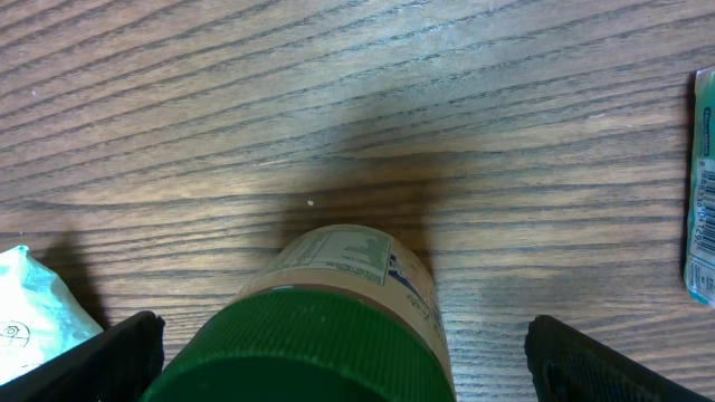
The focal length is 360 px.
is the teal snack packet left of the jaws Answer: no
